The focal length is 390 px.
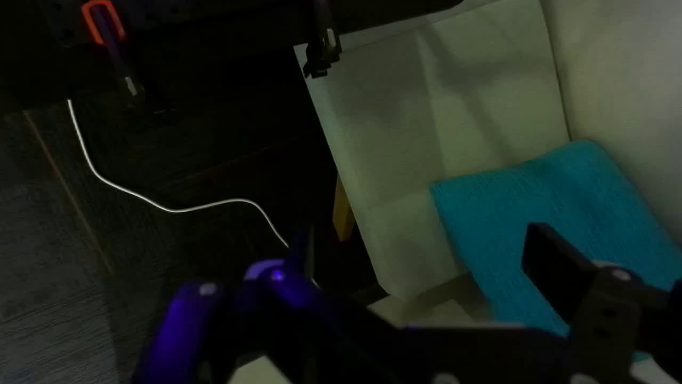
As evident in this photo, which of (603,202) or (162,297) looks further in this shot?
(162,297)

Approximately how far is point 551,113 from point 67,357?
1.65 meters

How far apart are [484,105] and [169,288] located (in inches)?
45.01

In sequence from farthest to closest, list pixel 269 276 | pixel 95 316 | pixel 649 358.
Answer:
pixel 95 316 > pixel 649 358 > pixel 269 276

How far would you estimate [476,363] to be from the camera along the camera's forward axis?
0.08m

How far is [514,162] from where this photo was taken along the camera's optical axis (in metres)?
1.03

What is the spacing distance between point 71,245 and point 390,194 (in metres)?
1.03

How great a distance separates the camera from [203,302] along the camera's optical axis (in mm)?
101

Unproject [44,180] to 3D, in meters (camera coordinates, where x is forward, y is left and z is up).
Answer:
(1.200, 0.920, 0.041)

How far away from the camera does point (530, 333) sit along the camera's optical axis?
3.74 inches

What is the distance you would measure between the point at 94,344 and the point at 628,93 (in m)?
1.70

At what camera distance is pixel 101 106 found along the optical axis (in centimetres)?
120.7

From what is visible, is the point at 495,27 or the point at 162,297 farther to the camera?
the point at 162,297

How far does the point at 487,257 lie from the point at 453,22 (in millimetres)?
548

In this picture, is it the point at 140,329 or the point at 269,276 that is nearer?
the point at 269,276

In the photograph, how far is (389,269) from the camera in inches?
39.05

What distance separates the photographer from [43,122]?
46.37 inches

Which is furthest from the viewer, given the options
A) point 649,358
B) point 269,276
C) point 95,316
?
point 95,316

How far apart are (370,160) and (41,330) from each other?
1.19 metres

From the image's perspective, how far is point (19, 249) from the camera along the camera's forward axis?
3.958ft

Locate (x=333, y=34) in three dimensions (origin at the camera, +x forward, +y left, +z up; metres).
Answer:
(0.419, 0.011, 0.169)

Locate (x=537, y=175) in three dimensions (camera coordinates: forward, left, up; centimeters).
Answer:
(96.0, -47.3, 4.4)

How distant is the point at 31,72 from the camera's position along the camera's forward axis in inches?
15.46
